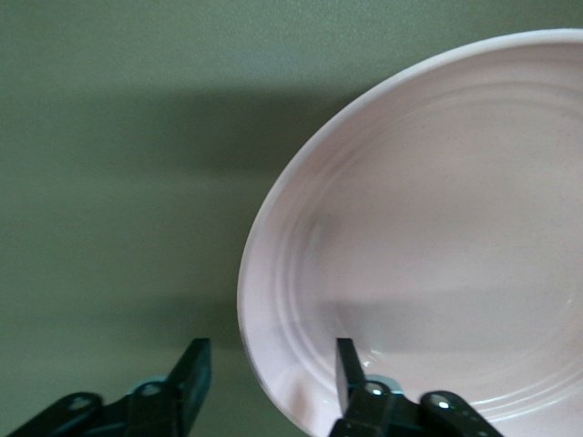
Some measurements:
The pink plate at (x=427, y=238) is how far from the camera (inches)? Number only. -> 5.8
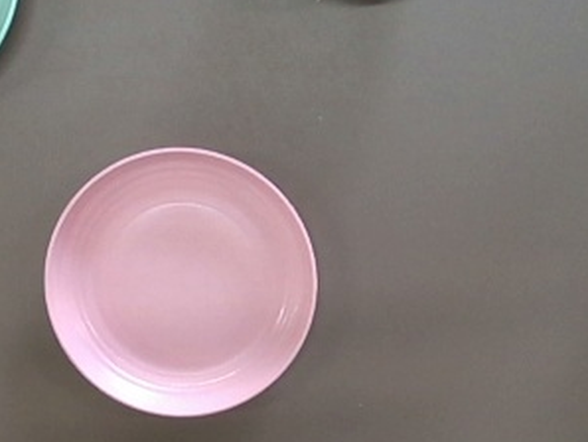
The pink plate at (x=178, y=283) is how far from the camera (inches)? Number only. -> 22.5
